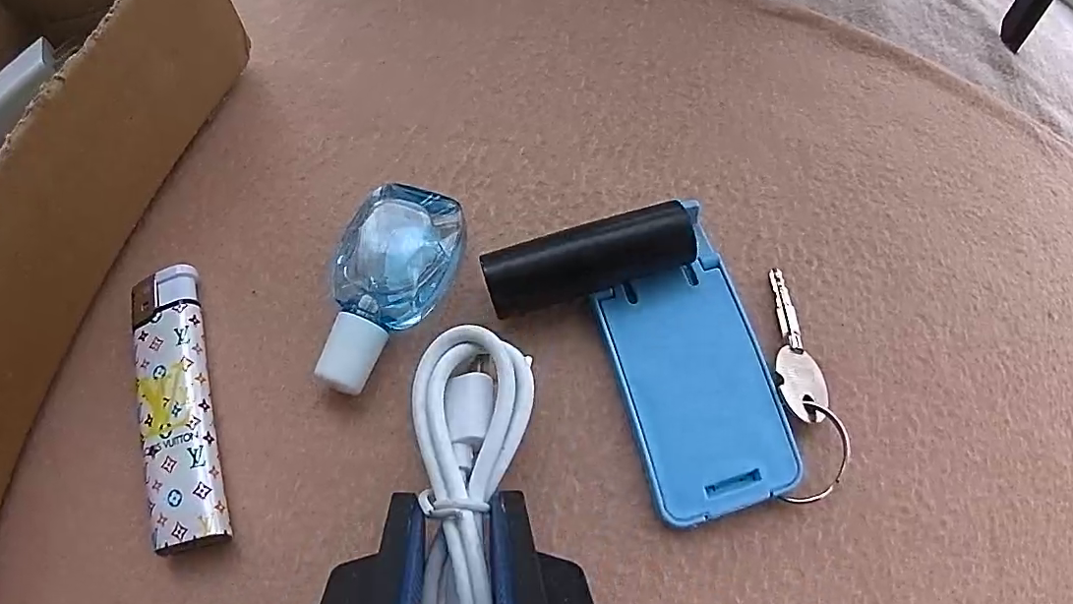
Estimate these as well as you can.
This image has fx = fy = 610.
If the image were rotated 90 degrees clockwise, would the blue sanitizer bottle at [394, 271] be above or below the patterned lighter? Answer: below
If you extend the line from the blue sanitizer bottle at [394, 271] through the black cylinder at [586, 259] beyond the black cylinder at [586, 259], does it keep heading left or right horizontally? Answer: right
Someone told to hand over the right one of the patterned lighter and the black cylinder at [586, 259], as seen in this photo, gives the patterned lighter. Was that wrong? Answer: yes
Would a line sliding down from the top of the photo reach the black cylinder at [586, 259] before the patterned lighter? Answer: yes
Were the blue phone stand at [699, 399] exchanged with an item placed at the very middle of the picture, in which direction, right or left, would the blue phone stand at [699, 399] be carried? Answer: left
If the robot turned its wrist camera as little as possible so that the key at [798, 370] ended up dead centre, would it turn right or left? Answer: right
